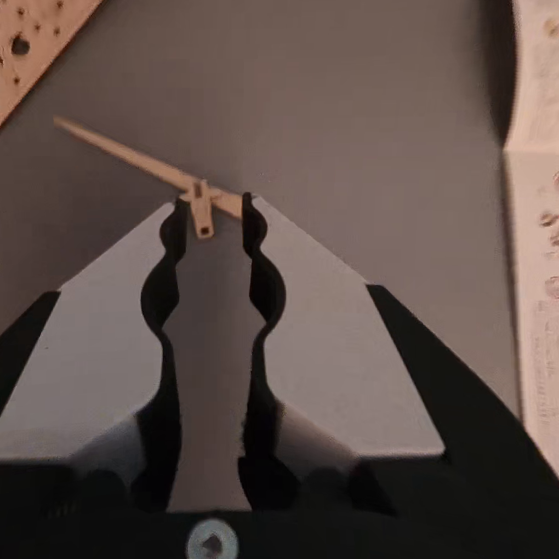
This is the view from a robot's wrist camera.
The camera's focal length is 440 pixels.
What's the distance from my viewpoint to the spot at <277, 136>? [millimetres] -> 192 millimetres
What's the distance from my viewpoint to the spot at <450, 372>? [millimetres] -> 83 millimetres
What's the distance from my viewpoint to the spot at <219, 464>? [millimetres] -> 176 millimetres
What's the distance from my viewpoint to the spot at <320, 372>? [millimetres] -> 80 millimetres
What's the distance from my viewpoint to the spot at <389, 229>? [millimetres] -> 191 millimetres
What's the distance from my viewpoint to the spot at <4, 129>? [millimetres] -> 182 millimetres
